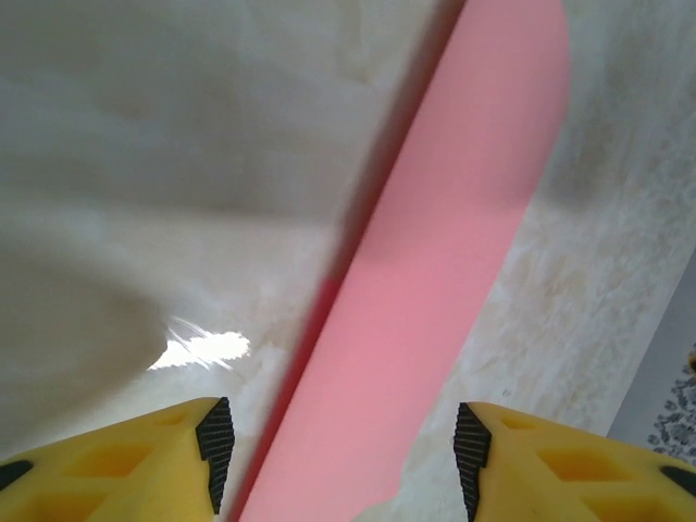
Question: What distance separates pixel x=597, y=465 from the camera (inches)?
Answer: Its depth is about 2.7 in.

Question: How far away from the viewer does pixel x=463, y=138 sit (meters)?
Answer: 0.147 m.

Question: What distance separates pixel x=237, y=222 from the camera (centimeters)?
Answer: Its depth is about 10.1 cm.

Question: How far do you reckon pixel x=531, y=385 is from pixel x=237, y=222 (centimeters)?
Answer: I get 26.2 cm.

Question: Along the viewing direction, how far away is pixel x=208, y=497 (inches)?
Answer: Estimated at 3.2 in.

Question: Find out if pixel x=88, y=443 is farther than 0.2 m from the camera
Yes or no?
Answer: No.

